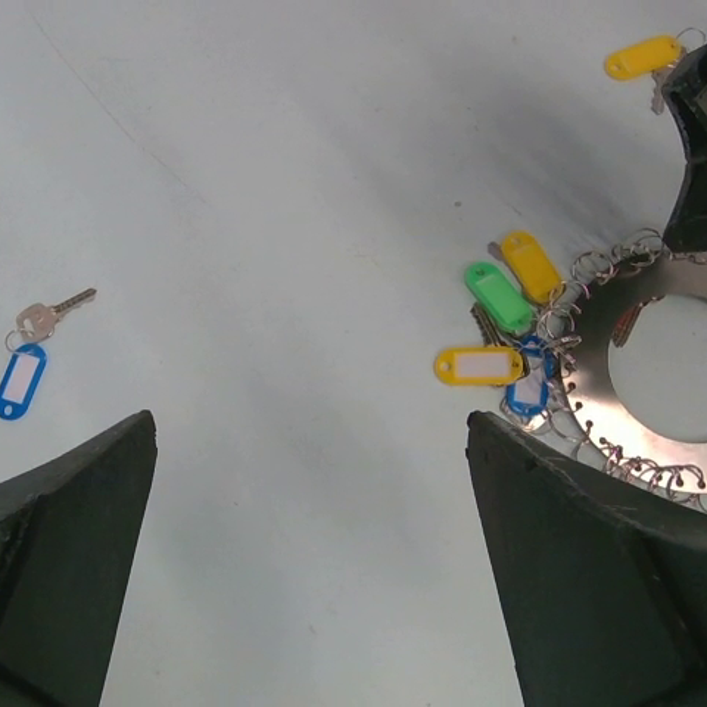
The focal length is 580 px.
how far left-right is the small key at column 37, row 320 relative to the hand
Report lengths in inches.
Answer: 6.8 in to the left
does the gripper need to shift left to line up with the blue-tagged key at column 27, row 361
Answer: yes
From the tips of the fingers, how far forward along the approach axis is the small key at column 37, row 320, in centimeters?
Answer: ~16.7 cm
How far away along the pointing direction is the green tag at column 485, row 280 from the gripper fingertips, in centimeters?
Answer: ~17.2 cm
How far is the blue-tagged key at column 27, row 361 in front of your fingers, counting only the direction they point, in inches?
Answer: ~5.6 in
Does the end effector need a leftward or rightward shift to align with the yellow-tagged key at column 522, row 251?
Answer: right
